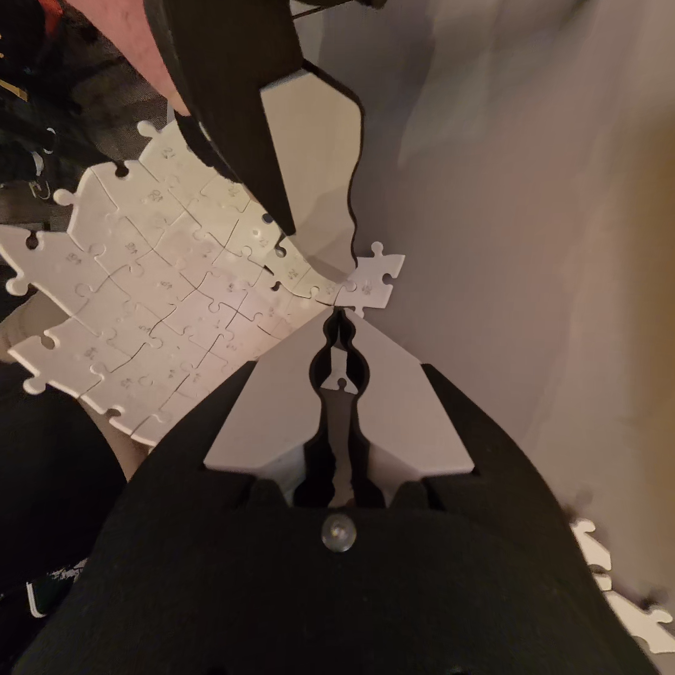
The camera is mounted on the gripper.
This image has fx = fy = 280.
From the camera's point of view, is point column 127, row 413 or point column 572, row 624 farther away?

Point column 127, row 413

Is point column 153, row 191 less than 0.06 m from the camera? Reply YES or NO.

NO

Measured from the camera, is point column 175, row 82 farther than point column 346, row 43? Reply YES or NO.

NO

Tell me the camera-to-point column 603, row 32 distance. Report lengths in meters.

About 0.11 m

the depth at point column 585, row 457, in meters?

About 0.12 m

